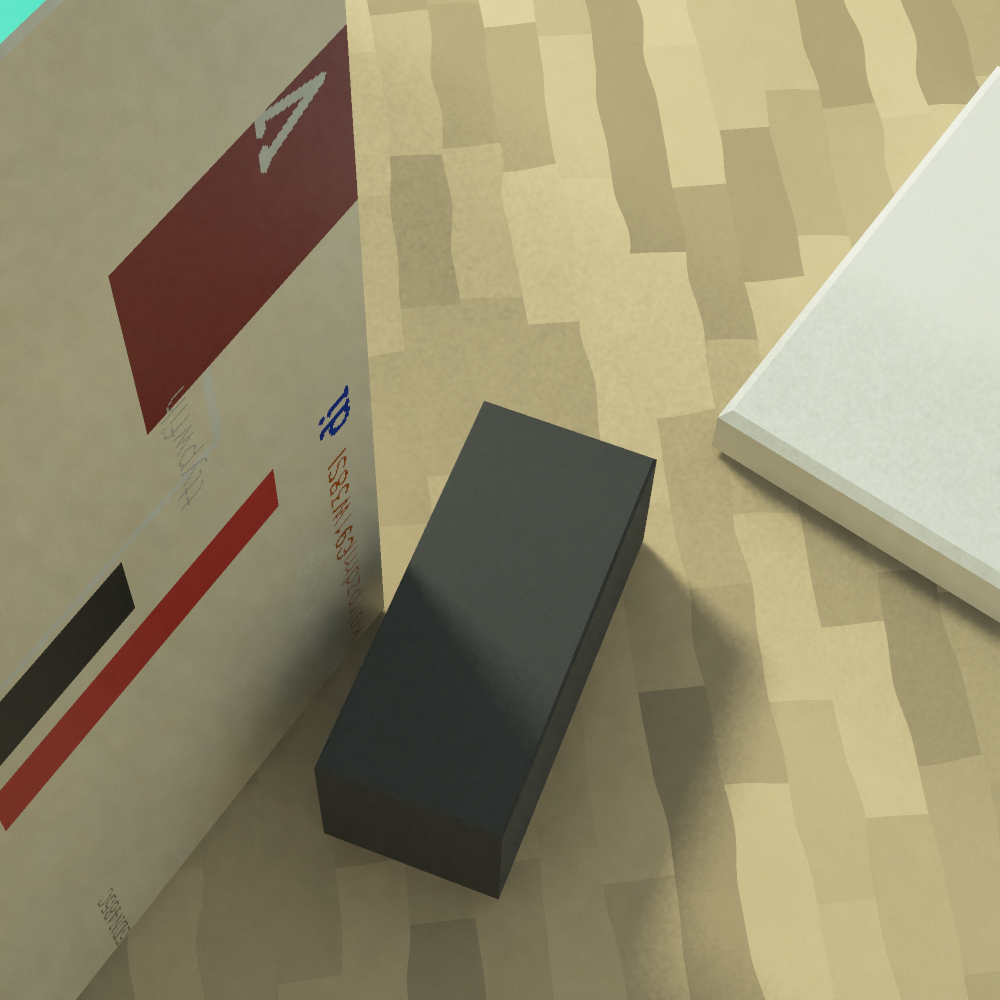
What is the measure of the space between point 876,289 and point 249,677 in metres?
0.16

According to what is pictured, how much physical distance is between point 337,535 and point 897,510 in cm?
11.3

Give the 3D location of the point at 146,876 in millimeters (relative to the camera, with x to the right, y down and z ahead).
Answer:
(-62, 66, 365)

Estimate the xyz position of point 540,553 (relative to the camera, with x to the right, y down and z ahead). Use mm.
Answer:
(7, 10, 376)

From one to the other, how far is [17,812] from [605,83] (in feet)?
0.78

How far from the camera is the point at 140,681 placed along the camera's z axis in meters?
0.32

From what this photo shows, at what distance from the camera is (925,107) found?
0.47 m

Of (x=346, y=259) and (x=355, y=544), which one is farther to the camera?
(x=355, y=544)

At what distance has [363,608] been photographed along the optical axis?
394 millimetres

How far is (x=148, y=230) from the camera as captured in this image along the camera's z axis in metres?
0.24

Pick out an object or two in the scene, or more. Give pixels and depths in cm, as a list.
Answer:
- block [485, 650]: 36.6 cm

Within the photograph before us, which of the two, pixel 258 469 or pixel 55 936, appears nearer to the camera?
pixel 258 469

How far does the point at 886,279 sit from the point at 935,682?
0.09 meters

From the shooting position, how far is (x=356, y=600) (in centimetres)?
38.8

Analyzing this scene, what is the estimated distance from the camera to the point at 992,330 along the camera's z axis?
42.2 cm

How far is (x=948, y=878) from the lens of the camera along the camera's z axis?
0.38m

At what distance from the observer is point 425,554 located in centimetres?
37.5
